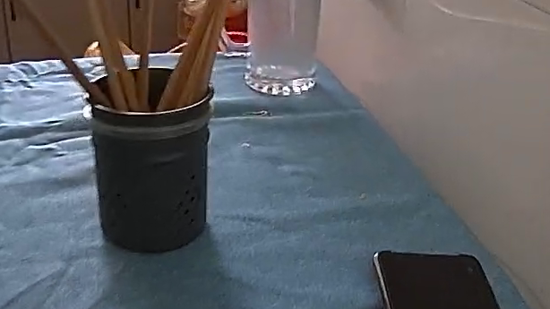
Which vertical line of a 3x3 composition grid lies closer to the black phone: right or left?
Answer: right
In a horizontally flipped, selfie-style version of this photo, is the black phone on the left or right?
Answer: left
